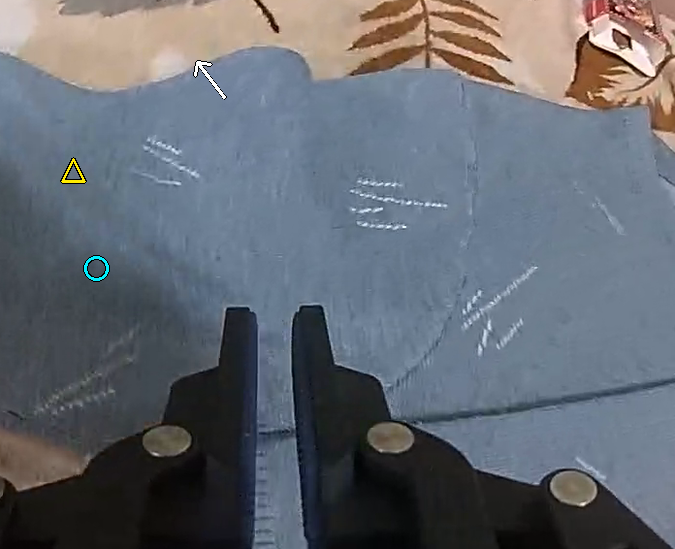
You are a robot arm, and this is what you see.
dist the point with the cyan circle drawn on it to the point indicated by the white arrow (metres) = 0.119
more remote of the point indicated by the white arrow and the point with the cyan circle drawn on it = point indicated by the white arrow
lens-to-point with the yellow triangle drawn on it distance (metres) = 0.206
